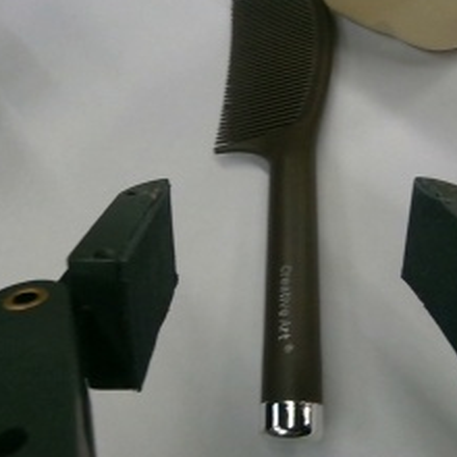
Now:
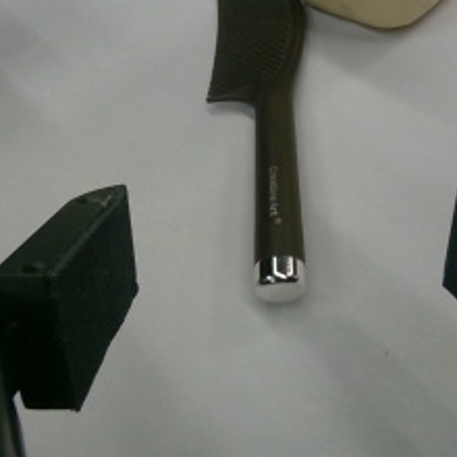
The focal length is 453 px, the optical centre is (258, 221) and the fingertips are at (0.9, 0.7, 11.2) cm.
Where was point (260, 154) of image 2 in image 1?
[273, 227]
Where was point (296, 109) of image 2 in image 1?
[318, 160]
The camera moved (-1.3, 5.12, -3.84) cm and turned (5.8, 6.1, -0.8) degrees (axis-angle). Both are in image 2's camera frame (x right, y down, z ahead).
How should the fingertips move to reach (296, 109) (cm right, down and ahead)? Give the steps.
Same point in image 1: (318, 160)
Lens distortion: small
With the camera's turn undone = (318, 160) rotated by (-5.8, -6.1, 0.8) degrees = (270, 207)
Shift in y = 207 - 109 = 98 px
Pixels from centre = 207 - 221 = -14 px
Depth = (focal length * move down - pixels from centre * move ahead) / shift = (453 * 5.12 - (-14) * (-3.84)) / 98 = (2319.36 - 53.76) / 98 = 2265.6 / 98 = 23.1 cm
Right of the camera = (x - centre x) * depth / focal length = (296 - 258) * 23.1 / 453 = 1.9 cm
Down from the camera = (y - centre y) * depth / focal length = (109 - 221) * 23.1 / 453 = -5.7 cm
Offset = (right, down, depth) - fingertips = (1.9, -5.7, 23.1) - (0.9, 0.7, 11.2) = (1.0, -6.4, 11.9) cm
If I closed now, would that point be between the fingertips? no
